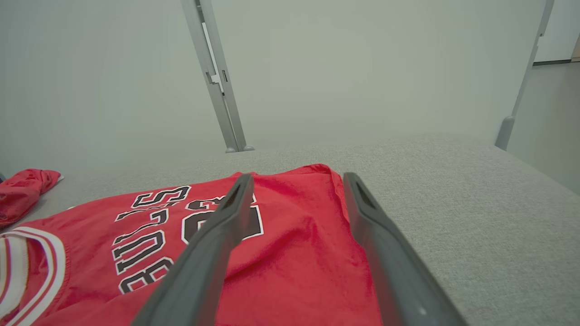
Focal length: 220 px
(1) Pick the farther one: pixel x=384, y=273 or pixel x=323, y=120.
Solution: Probably pixel x=323, y=120.
(2) Distance of pixel x=323, y=120 relative to the wall at x=363, y=67, in centimeters?
Solution: 20.0cm or so.
(3) What is the distance between the camera and the wall at x=363, y=67, in centimeters?
Solution: It's roughly 67.9cm from the lens.
(4) What's the z-distance of pixel x=478, y=277 from the camera, in centimeters?
Solution: Its depth is about 18.8cm.
